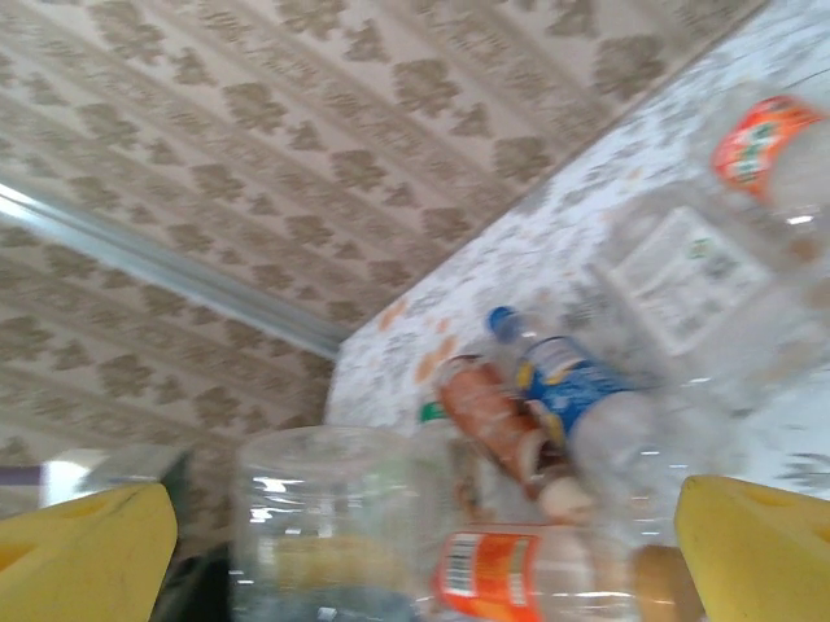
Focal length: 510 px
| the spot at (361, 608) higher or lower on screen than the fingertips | lower |
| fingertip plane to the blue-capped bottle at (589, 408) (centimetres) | 17.0 |
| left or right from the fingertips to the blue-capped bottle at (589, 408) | right |
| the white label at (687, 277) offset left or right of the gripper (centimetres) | 15.2 right |
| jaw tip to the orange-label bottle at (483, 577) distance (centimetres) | 24.7 |
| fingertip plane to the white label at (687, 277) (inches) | 7.6 |
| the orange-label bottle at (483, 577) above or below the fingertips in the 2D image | below |
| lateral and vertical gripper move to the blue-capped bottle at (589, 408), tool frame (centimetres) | 9.9 right, 10.3 down |
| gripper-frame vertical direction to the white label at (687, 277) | down |
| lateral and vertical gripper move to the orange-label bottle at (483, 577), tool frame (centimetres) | 3.9 right, 20.2 down |
